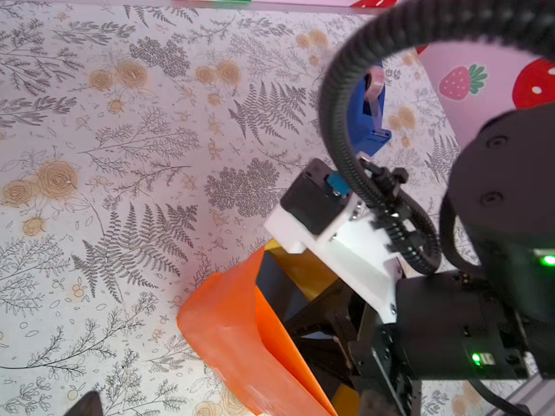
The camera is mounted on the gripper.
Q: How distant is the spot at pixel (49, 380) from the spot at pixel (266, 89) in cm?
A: 44.6
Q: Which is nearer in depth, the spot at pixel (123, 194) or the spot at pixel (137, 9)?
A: spot at pixel (123, 194)
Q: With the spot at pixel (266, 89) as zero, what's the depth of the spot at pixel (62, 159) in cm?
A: -17.2
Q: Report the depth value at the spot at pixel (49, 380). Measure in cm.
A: 26.7
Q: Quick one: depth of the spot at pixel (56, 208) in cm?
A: 31.3
